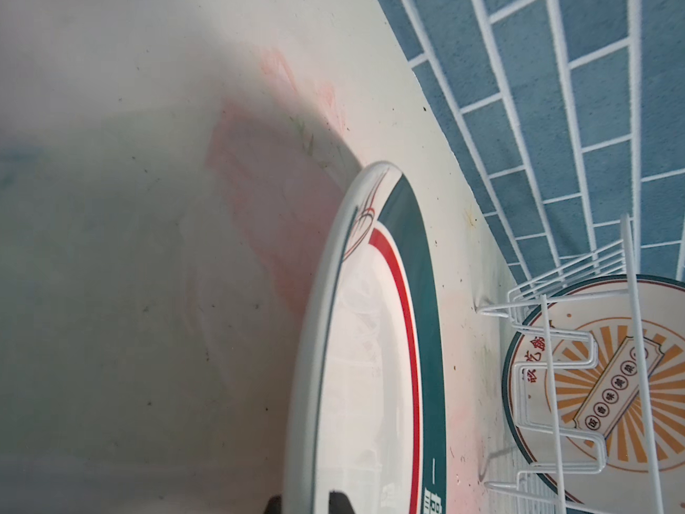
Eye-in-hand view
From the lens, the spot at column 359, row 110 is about 21.8cm away.
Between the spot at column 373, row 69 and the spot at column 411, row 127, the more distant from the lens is the spot at column 411, row 127.
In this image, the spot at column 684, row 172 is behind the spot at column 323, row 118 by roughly 18.4cm.
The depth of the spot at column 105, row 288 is 8.8cm.
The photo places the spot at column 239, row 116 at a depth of 13.8cm.
